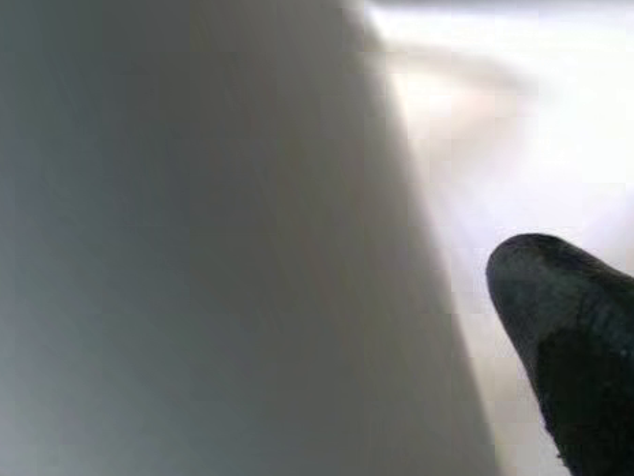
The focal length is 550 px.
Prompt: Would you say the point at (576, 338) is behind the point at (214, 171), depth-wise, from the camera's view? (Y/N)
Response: Y.

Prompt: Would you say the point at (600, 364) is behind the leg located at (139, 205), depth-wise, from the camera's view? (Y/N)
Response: Y.

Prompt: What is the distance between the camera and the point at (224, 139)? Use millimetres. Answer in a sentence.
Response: The point at (224, 139) is at a depth of 44 mm.

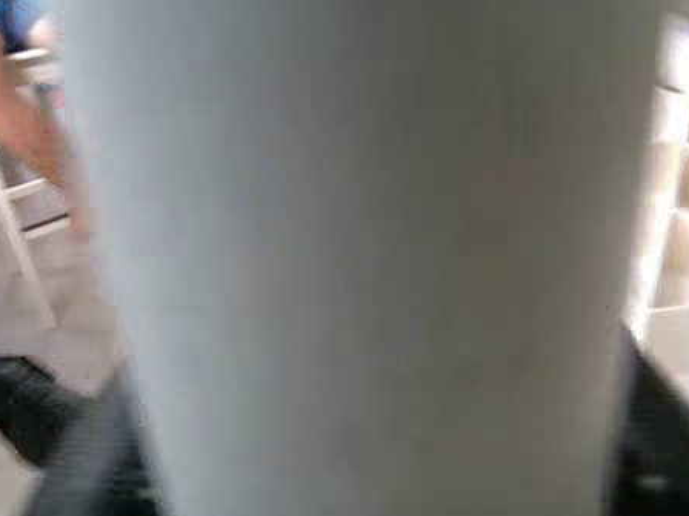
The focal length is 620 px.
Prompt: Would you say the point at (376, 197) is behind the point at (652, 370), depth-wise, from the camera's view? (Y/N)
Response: N.

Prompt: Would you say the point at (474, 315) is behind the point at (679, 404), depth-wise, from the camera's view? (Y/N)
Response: N.

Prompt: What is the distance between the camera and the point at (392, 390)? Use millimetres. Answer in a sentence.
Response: The point at (392, 390) is at a depth of 52 mm.

